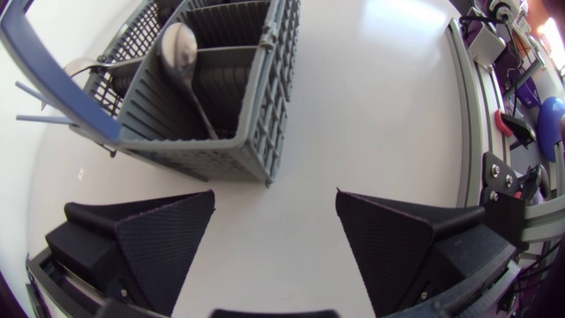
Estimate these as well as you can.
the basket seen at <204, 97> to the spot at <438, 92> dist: 27.7 centimetres.
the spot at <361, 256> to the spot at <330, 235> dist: 9.2 centimetres.
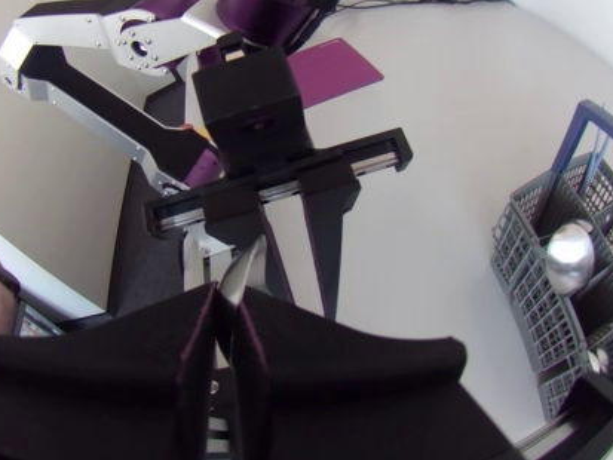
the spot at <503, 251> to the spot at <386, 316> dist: 14.7 centimetres.
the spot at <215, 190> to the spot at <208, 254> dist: 27.0 centimetres.
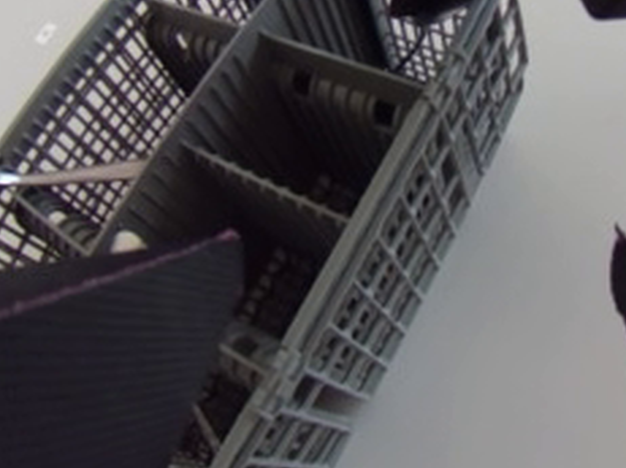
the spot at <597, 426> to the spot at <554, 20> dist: 21.9 centimetres.
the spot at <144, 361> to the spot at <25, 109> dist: 18.6 centimetres.
